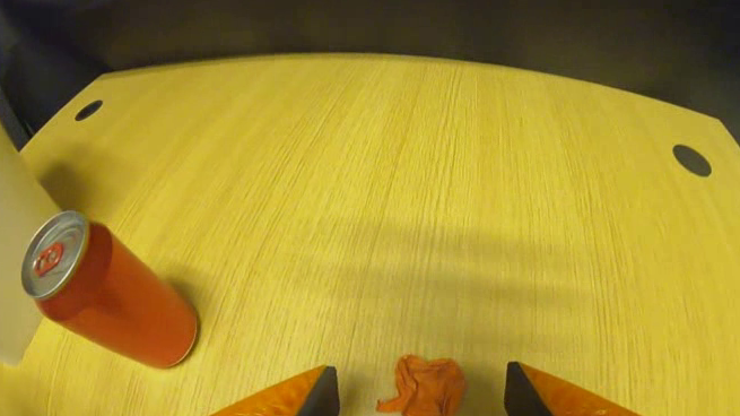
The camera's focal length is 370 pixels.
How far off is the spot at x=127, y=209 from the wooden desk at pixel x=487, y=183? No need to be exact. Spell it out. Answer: Thirty-four centimetres.
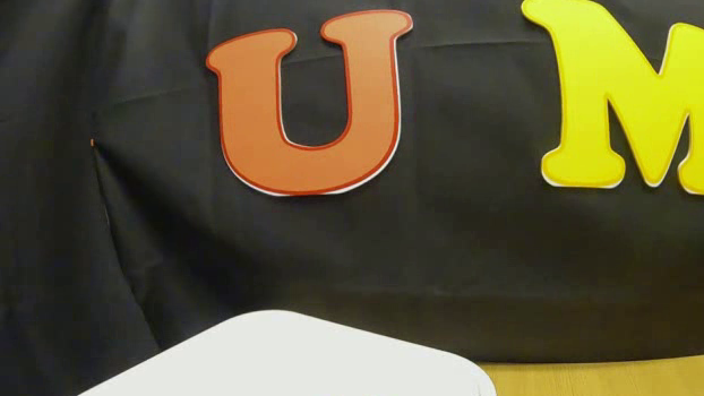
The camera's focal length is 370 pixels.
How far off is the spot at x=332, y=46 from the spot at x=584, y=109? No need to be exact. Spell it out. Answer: Thirty-two centimetres.
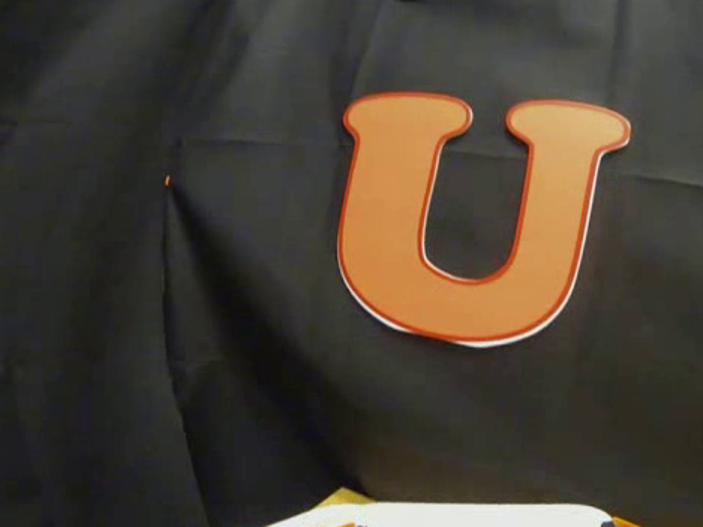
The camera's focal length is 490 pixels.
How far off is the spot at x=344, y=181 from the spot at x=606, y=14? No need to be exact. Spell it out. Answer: Thirty-five centimetres.
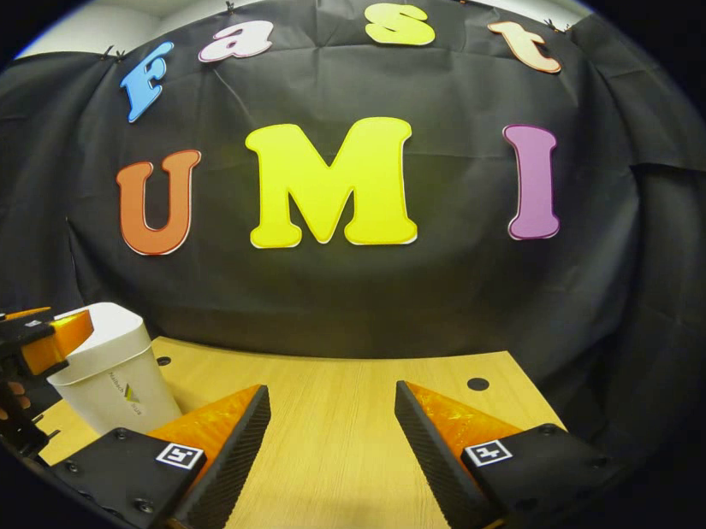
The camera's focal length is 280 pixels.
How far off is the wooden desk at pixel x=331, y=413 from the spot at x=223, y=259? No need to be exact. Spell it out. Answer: Forty-seven centimetres.
